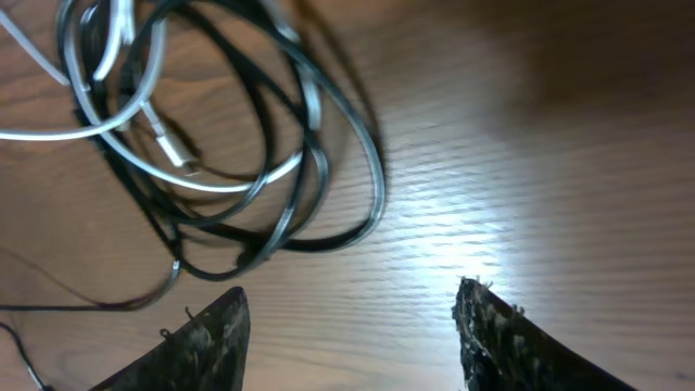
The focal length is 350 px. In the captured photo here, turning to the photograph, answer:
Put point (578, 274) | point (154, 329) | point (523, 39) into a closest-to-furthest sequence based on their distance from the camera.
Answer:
1. point (523, 39)
2. point (578, 274)
3. point (154, 329)

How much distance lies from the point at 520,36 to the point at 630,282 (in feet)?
0.331

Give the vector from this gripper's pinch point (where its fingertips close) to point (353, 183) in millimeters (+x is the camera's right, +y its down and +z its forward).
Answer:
(4, -40, 61)

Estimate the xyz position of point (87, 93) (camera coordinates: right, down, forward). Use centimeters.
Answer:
(-13.1, -5.1, 17.8)

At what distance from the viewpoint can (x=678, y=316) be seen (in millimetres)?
131

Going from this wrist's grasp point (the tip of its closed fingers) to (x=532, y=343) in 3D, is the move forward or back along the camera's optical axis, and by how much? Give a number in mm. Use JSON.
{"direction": "back", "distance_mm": 32}

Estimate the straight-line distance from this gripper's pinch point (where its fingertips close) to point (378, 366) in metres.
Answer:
0.128

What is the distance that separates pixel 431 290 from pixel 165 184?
0.507ft

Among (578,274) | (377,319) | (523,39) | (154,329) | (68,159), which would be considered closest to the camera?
(523,39)

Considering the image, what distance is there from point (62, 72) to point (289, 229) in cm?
14.8

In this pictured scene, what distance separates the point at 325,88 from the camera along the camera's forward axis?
0.138m

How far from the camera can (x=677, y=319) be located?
0.433 feet

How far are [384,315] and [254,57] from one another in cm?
13.9

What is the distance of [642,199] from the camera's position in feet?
0.389

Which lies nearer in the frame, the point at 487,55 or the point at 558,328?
the point at 487,55

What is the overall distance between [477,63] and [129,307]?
11.70 inches

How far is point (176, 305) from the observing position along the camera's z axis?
0.250m

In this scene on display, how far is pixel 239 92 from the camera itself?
0.156 m

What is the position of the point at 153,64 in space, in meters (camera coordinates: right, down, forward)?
(-0.087, -0.059, 0.160)

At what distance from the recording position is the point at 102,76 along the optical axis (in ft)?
0.568

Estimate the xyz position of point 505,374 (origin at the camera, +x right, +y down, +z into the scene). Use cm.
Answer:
(3.4, 3.8, 7.3)

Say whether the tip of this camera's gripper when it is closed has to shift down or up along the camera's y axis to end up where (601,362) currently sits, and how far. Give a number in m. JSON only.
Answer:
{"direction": "down", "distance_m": 0.038}

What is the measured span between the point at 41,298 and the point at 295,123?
339 mm

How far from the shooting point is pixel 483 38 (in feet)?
0.376

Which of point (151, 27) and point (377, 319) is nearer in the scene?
point (151, 27)

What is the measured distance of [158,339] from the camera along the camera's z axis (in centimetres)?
28.2
